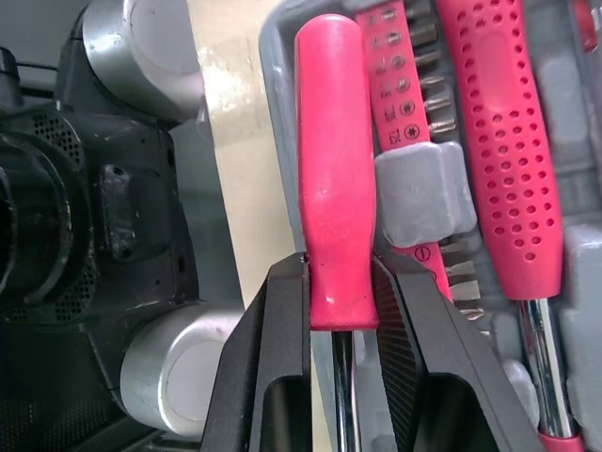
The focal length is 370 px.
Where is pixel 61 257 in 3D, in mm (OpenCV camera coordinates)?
(-126, 15, 191)

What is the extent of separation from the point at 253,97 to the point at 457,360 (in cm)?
13.0

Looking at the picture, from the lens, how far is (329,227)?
0.289ft

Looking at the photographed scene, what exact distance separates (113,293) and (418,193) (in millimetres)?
185

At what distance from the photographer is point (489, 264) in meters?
0.119

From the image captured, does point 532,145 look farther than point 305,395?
Yes

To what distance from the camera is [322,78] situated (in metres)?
0.094

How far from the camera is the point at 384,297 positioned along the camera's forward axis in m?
0.080

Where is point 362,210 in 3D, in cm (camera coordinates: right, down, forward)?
(1.4, -0.4, 8.9)

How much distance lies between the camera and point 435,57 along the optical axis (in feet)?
0.385

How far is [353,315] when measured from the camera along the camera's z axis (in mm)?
84

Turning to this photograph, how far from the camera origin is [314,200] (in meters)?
0.090

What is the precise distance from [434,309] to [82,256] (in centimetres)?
19.5

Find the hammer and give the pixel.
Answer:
(499, 141)

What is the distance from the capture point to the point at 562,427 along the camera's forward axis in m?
0.111

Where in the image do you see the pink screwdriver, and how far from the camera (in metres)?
(331, 180), 0.090 metres

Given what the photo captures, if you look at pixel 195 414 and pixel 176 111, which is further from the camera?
pixel 176 111

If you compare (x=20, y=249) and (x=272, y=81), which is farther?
(x=20, y=249)

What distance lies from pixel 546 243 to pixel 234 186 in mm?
116
